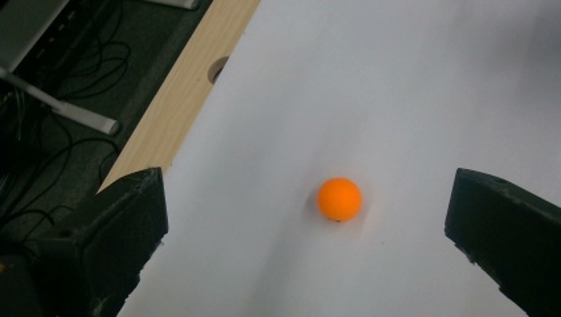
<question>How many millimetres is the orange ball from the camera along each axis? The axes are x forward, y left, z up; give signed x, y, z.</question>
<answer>[248, -51, -35]</answer>
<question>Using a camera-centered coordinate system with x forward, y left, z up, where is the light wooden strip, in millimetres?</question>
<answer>[384, 171, 17]</answer>
